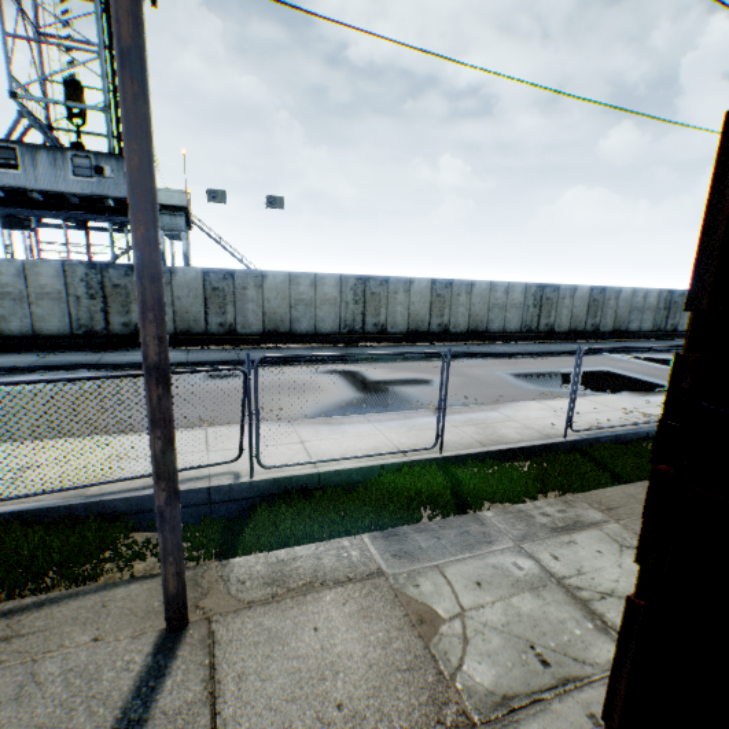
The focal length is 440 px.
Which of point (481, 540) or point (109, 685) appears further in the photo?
point (481, 540)

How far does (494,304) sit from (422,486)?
1879 centimetres

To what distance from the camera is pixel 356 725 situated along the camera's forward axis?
11.4 feet

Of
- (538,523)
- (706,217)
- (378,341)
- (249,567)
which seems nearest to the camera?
(706,217)

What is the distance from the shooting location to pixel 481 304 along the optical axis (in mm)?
24165

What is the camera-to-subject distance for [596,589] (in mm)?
5067

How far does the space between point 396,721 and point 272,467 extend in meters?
4.81

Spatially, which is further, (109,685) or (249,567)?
(249,567)

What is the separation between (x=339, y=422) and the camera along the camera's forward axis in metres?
10.7

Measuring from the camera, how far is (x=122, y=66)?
3400mm

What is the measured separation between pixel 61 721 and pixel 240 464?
482cm

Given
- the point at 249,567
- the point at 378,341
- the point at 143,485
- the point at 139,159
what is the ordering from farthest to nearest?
the point at 378,341 > the point at 143,485 > the point at 249,567 > the point at 139,159

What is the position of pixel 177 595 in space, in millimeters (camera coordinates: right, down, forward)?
(-1829, 2284, 4334)

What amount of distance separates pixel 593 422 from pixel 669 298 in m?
23.7

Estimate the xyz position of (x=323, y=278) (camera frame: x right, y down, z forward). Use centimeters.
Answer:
(-188, -402, 2101)

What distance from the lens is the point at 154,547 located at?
238 inches

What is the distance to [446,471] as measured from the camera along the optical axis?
27.8ft

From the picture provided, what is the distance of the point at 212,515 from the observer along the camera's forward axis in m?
6.85

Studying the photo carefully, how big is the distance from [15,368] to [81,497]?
36.5 ft

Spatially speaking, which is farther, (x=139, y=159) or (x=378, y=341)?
(x=378, y=341)

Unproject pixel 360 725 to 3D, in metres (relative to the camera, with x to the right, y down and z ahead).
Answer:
(-0.03, 2.96, 3.47)

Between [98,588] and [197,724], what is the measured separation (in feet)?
7.42

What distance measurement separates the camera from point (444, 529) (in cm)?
628
